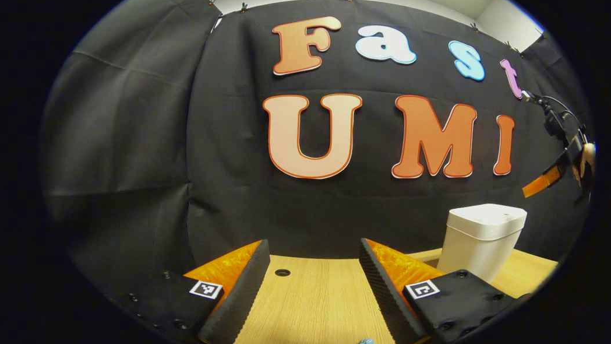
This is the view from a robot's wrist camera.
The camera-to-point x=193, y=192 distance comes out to 22 inches.
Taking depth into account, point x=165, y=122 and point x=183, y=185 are 10 inches apart.
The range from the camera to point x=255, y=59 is 24 inches.
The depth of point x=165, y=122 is 19 inches.
